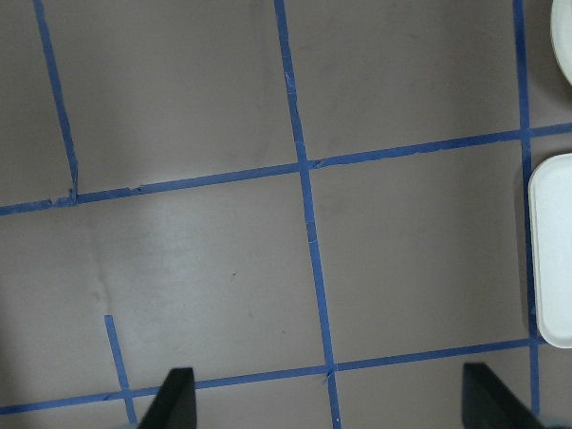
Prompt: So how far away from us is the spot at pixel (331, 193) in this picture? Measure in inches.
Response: Approx. 19.0 inches.

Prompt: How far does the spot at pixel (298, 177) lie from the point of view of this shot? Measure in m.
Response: Approx. 0.479 meters.

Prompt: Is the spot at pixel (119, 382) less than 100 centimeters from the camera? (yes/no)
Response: Yes.

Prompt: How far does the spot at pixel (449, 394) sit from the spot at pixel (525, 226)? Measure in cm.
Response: Approx. 21.7 centimeters.

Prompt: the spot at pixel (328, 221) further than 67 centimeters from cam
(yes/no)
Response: No.

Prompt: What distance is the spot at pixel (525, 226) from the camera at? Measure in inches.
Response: Approx. 19.0 inches.

